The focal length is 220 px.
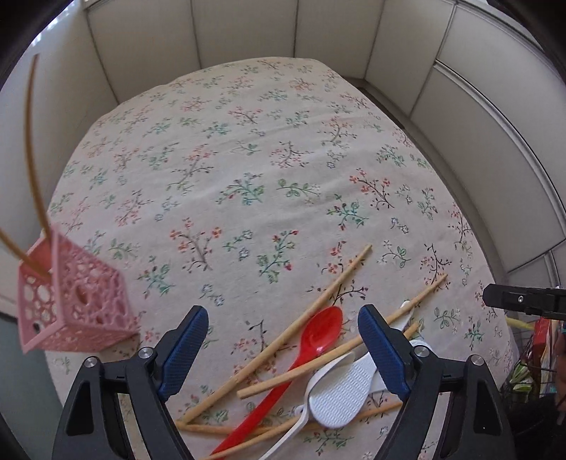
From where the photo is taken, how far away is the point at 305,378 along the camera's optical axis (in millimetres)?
159

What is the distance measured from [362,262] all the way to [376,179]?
0.365ft

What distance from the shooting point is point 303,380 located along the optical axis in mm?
157

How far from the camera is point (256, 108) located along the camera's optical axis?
29.2 centimetres

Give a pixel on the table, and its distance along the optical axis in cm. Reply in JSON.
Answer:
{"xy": [269, 149], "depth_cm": 25.4}

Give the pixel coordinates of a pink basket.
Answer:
(76, 304)

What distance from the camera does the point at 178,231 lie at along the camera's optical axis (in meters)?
0.202

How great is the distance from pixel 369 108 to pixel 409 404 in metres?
0.415

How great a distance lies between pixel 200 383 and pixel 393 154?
352 millimetres

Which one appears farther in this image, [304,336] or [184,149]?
[184,149]

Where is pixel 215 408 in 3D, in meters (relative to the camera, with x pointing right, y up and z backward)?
(-0.059, -0.136, -0.143)

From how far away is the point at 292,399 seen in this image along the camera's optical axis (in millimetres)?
151

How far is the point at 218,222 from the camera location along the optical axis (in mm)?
208

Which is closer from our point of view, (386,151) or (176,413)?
(176,413)

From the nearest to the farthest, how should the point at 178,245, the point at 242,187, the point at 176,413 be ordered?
the point at 176,413
the point at 178,245
the point at 242,187

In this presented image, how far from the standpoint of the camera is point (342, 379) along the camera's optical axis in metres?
0.147

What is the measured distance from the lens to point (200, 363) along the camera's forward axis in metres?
0.157

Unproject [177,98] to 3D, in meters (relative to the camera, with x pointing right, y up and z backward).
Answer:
(-0.203, 0.283, -0.303)

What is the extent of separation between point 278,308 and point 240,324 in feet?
0.114
